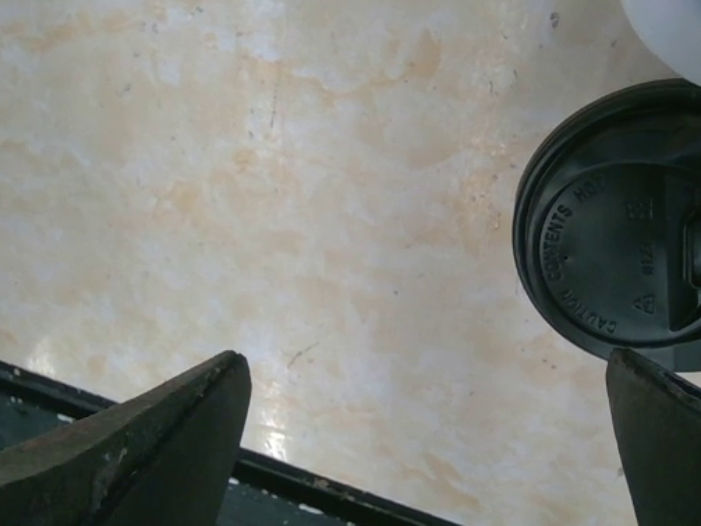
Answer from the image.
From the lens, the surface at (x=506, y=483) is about 0.35 meters away.
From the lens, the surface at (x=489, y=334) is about 0.31 meters away.
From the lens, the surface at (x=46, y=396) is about 0.50 meters away.
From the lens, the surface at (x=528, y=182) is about 0.18 meters away.
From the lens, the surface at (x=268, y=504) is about 0.44 meters away.
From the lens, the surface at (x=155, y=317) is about 0.40 meters away.
